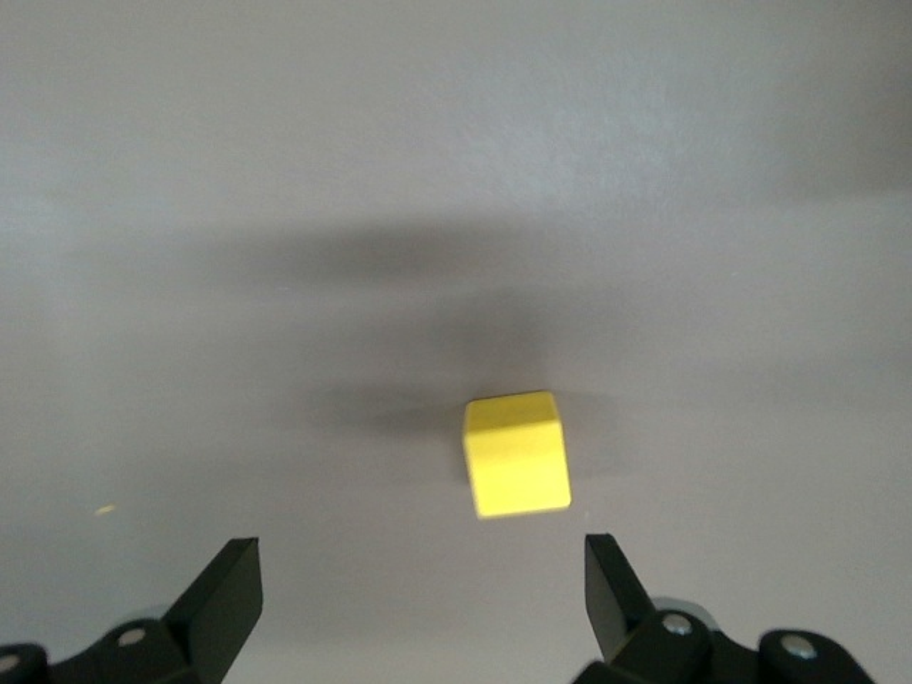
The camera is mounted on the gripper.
The real width of the block near [510, 433] is roughly 2 inches.
